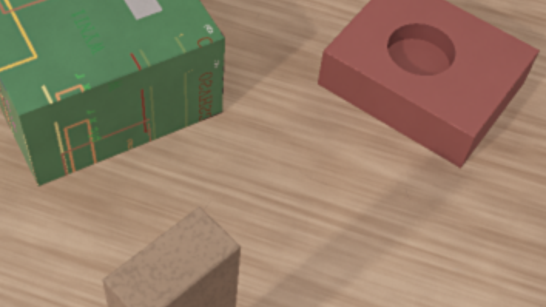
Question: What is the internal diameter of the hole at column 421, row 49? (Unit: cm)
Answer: 4.0 centimetres

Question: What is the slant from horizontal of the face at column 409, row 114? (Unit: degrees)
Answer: 90 degrees

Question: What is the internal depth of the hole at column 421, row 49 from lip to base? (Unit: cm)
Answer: 1.4 centimetres

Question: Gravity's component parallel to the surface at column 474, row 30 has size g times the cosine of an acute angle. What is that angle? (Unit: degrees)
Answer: 90 degrees

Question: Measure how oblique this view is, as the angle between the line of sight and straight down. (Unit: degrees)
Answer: 35 degrees

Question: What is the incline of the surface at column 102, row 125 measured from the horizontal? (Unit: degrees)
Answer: 90 degrees

